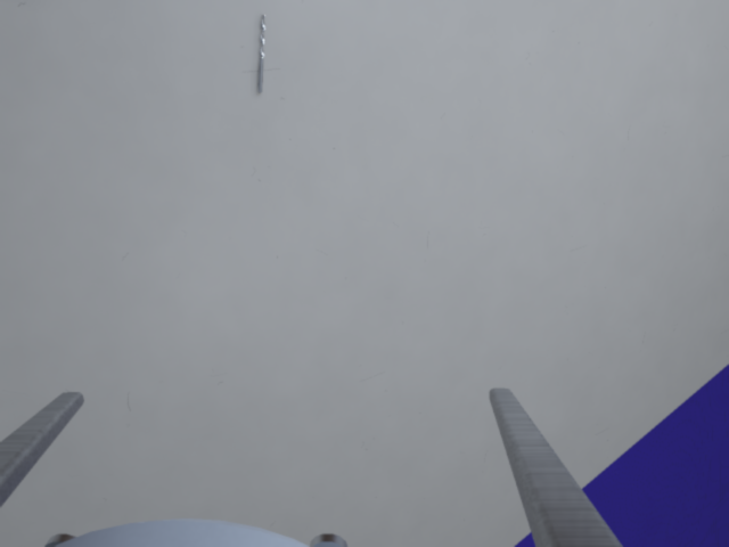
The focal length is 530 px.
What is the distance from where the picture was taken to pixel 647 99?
0.614 meters

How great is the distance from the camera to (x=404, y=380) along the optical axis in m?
0.544

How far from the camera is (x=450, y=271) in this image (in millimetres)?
536

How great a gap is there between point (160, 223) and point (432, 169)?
246 millimetres

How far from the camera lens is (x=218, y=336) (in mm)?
433

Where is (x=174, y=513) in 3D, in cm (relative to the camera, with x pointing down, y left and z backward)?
(20.7, 16.4, -45.5)

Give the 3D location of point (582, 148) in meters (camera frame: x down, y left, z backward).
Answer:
(-0.138, -0.242, -0.583)

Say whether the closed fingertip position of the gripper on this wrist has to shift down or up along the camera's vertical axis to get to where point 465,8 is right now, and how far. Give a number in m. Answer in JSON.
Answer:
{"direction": "up", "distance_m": 0.265}

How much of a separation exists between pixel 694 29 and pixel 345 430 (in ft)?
2.009

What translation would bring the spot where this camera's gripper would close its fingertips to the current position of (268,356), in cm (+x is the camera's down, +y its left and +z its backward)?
(4.2, 6.4, -33.0)

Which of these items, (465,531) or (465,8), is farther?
(465,531)

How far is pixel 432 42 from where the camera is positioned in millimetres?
459

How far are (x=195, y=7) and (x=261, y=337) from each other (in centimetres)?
25.7

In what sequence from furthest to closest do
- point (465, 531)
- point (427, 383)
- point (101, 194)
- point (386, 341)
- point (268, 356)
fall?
1. point (465, 531)
2. point (427, 383)
3. point (386, 341)
4. point (268, 356)
5. point (101, 194)

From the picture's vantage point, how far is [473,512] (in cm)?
65.4

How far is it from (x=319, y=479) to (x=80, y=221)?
32.6cm

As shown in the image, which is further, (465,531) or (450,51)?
(465,531)

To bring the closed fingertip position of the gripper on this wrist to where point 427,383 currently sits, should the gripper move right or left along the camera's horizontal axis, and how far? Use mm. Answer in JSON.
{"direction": "right", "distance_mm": 87}

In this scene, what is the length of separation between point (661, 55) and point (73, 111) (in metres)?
0.611

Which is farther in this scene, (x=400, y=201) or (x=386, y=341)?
(x=386, y=341)

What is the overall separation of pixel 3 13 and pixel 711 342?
38.00 inches

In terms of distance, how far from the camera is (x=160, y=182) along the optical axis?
38.1 centimetres

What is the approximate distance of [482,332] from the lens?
1.905 feet

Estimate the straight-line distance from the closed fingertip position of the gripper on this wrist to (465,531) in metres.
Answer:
0.620

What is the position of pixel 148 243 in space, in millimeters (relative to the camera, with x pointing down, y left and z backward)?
(-22, 159, -388)

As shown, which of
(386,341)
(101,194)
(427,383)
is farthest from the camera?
(427,383)

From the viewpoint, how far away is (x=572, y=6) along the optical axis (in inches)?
20.63
